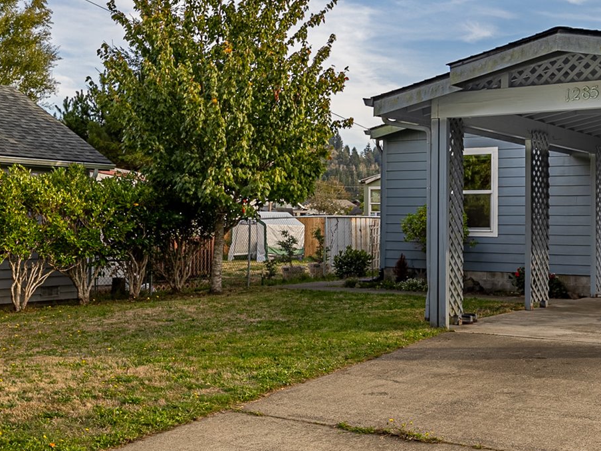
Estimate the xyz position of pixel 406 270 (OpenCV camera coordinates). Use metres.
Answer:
(2.00, 0.84, 14.52)

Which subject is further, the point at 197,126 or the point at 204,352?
the point at 197,126

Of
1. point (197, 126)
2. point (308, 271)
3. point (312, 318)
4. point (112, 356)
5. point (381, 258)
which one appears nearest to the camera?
point (112, 356)

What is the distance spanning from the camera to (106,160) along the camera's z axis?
13964mm

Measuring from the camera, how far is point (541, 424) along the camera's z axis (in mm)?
4950

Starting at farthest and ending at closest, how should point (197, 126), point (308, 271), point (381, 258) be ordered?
point (308, 271), point (381, 258), point (197, 126)

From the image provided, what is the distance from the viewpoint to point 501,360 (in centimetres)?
710

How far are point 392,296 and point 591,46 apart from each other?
618 cm

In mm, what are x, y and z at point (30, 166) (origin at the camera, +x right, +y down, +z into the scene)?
(-4360, -966, 13025)

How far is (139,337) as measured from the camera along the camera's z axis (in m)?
8.74

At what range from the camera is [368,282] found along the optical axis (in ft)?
48.7

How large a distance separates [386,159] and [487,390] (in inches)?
356

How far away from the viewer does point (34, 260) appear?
1231 cm

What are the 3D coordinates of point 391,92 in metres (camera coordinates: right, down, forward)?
(1.11, -1.60, 9.27)

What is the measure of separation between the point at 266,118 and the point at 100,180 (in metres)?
2.90

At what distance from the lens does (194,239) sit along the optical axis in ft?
46.3

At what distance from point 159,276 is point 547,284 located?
657 cm

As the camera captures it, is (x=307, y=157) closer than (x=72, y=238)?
No

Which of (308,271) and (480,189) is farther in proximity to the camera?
(308,271)

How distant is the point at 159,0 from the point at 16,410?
9285mm

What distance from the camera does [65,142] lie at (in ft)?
46.8

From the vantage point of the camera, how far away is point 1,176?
1109 cm

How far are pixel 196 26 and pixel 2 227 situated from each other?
15.2 ft
